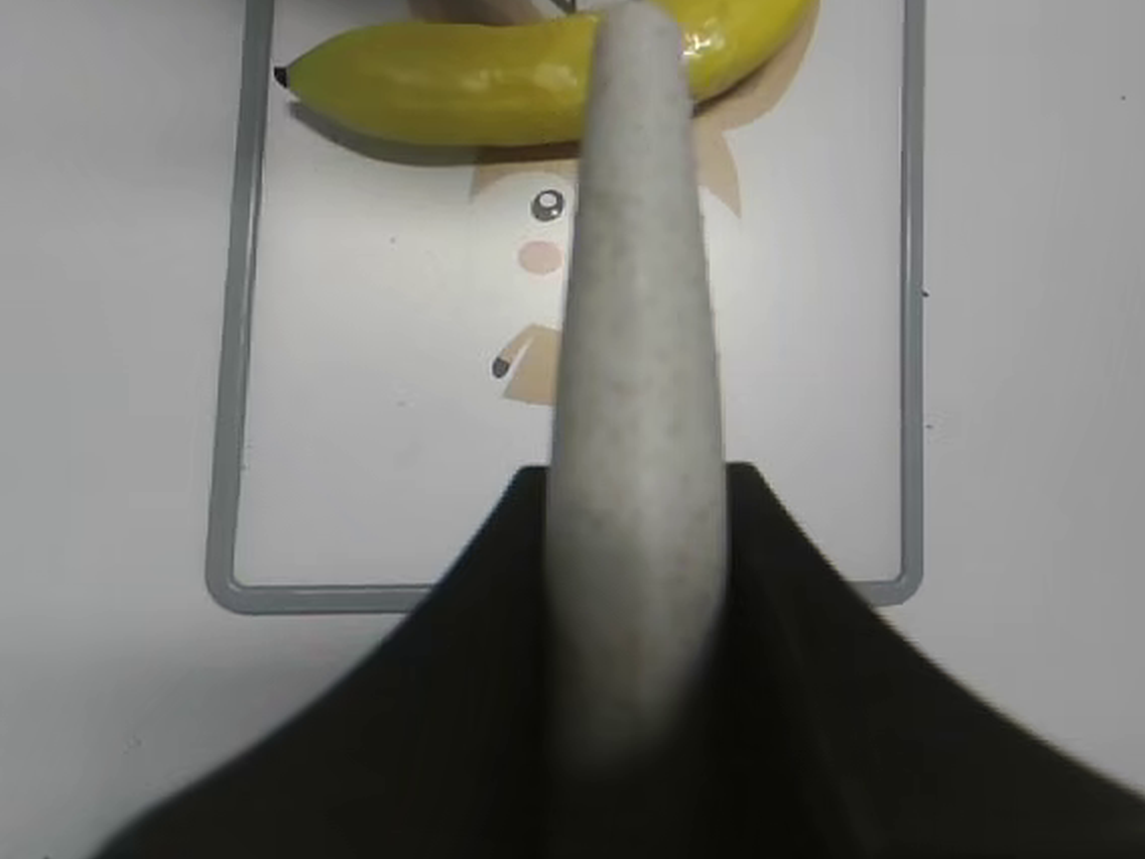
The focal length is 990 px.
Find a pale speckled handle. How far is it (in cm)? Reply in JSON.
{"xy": [638, 537], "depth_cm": 8.8}
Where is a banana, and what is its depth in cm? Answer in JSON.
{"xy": [414, 83], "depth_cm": 28.3}
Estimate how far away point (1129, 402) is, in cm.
34.4
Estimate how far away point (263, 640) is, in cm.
29.6
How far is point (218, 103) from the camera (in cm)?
30.6
